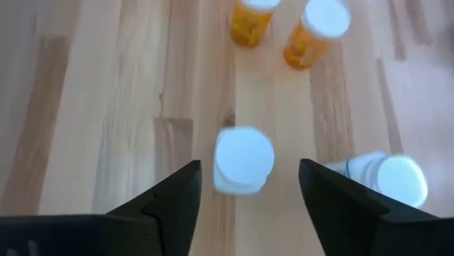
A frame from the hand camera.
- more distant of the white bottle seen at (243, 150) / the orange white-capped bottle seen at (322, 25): orange white-capped bottle
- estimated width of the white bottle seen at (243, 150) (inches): 1.6
